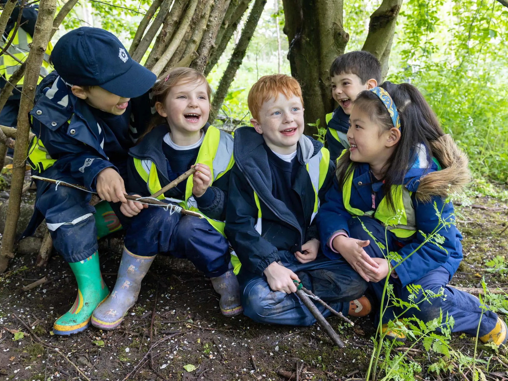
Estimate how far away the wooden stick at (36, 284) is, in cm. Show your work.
Edges: (21, 290), (47, 278)
Actual size ≈ 15.4 cm
Size in the image = √((47 − 21)² + (290 − 278)²) = 29 px
Focal length ≈ 400 px
Depth = focal length × actual size ÷ size in the image = 400 × 15.4 ÷ 29 = 212.4 cm
